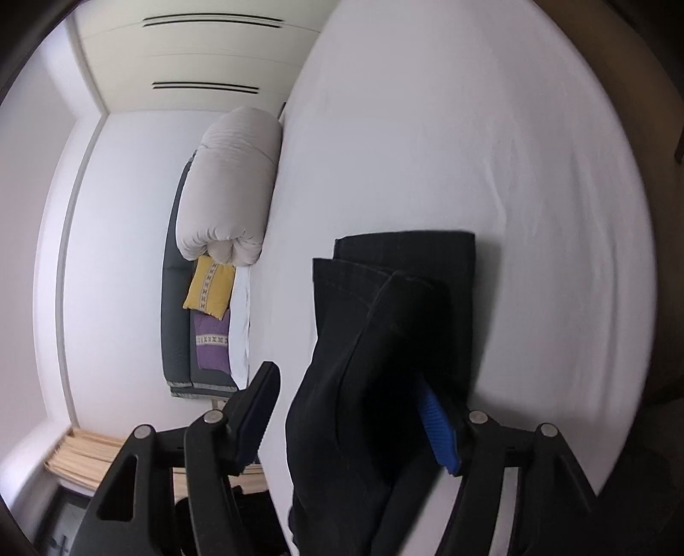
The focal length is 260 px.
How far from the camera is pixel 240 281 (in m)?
1.53

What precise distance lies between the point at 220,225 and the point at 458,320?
89.5 cm

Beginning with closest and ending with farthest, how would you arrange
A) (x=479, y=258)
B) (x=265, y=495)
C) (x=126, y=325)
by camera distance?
(x=479, y=258), (x=265, y=495), (x=126, y=325)

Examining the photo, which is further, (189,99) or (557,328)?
(189,99)

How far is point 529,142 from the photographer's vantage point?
0.07 meters

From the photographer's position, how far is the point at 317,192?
35.1 centimetres

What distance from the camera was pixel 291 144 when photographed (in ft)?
2.24

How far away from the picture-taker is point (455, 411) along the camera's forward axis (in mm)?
75

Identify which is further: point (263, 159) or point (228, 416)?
point (263, 159)

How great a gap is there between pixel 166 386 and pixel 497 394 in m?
2.39

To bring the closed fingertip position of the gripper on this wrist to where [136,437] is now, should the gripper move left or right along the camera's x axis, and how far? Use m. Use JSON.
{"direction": "left", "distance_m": 0.061}

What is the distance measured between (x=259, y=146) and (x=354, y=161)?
2.641ft

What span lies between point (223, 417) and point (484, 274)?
11.2 cm

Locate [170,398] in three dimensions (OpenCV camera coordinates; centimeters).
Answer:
(-145.8, 85.7, 178.2)

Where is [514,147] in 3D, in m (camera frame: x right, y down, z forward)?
(0.074, -0.064, 0.082)

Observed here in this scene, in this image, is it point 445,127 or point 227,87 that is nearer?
point 445,127

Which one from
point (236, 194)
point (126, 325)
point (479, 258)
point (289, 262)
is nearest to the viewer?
point (479, 258)

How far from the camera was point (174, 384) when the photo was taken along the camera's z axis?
1734 mm

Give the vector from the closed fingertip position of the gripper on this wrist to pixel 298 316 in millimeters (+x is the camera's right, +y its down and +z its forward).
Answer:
(-67, -7, 265)

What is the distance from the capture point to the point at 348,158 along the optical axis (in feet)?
0.83

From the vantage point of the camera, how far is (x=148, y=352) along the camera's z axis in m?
1.71

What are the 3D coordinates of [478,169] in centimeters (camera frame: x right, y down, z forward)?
(6.5, -6.1, 10.4)

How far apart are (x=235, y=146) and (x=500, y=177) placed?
98.0cm

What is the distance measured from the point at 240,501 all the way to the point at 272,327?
1.37 m

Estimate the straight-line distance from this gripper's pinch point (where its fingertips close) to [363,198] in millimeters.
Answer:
150

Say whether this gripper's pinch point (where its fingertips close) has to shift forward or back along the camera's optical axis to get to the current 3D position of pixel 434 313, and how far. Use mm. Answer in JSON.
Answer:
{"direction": "back", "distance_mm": 26}

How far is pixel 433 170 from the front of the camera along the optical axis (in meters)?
0.13
